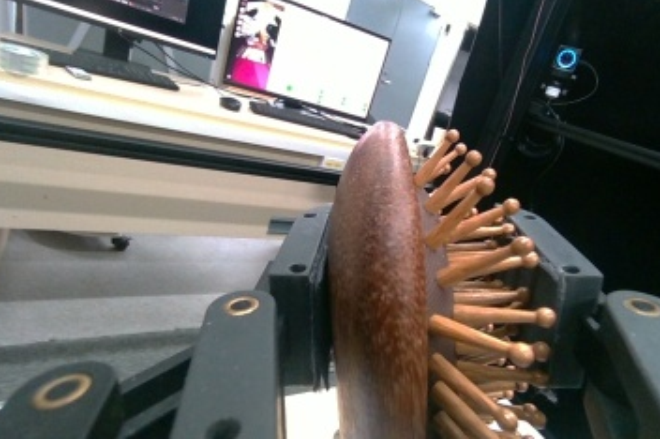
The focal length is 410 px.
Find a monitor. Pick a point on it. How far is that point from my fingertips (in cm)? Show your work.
Where the fingertips would meet: pixel (408, 240), depth ≈ 11.4 cm
Monitor: pixel (304, 59), depth ≈ 158.3 cm
Forward = object depth - fingertip depth = 158.3 - 11.4 = 146.9 cm
Right of the fingertips ≈ -27.9 cm
Down from the fingertips ≈ -61.1 cm
Total distance = √(forward² + right² + down²) = √(146.9² + (-27.9)² + (-61.1)²) = 161.5 cm
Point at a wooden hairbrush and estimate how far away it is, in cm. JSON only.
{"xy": [413, 256], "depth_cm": 7.5}
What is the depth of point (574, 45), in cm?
129.2
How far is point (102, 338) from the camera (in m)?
1.242
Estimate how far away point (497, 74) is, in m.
1.291
